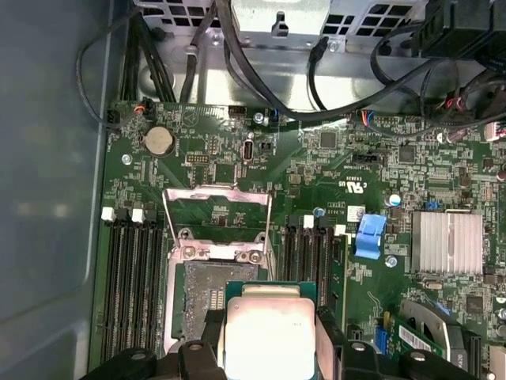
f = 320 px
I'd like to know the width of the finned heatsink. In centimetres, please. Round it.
5 cm.
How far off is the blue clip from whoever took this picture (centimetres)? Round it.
22 cm.
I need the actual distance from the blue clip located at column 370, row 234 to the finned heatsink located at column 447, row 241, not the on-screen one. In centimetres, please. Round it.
5 cm.
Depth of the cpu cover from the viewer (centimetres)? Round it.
23 cm.
